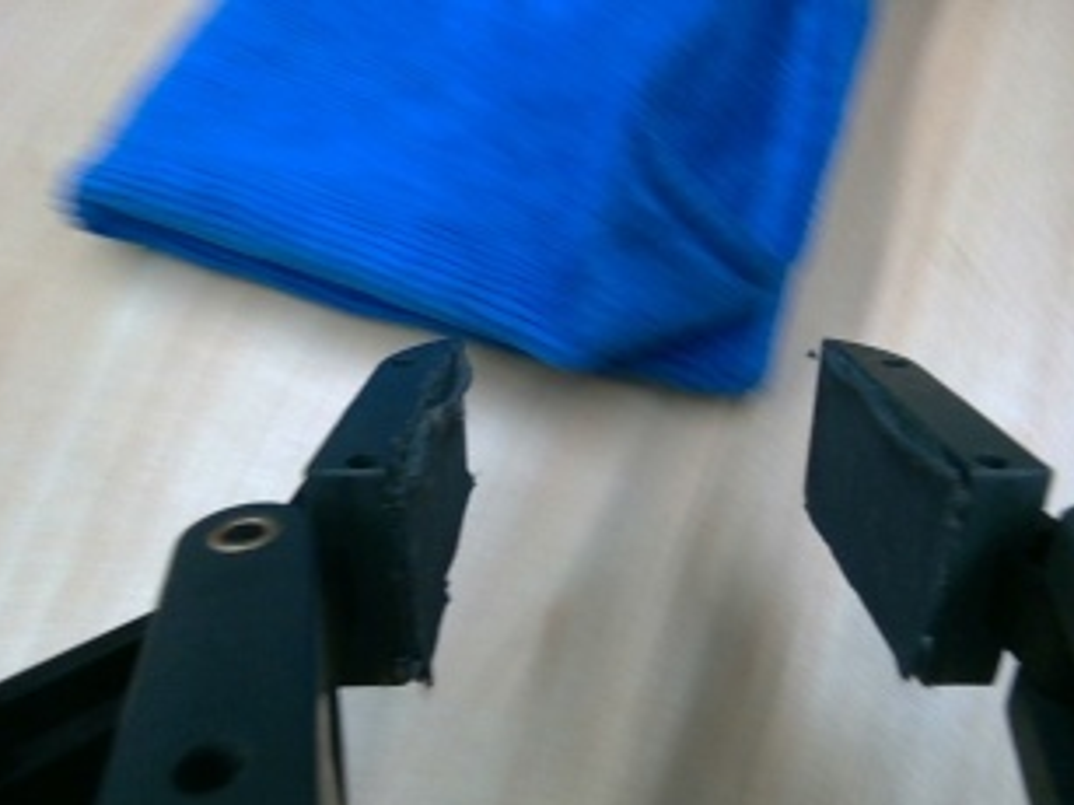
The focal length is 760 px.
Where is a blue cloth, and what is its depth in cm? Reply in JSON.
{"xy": [512, 173], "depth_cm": 15.3}
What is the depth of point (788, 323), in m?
0.147
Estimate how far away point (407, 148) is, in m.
0.157
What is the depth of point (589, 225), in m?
0.144
